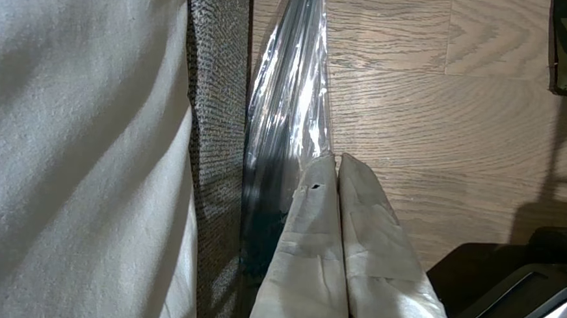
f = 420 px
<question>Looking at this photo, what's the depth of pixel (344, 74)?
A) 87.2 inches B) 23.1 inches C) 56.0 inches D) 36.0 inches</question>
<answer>B</answer>
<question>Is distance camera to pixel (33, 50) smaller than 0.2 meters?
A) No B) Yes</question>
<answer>B</answer>
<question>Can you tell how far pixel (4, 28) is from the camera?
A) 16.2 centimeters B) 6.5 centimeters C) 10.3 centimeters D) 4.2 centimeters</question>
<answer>C</answer>
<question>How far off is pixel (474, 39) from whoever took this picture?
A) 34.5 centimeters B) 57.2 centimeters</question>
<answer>B</answer>
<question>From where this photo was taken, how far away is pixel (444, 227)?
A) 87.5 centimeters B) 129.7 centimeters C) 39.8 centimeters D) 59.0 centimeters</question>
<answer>D</answer>
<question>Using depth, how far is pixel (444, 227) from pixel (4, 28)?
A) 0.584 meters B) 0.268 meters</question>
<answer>A</answer>
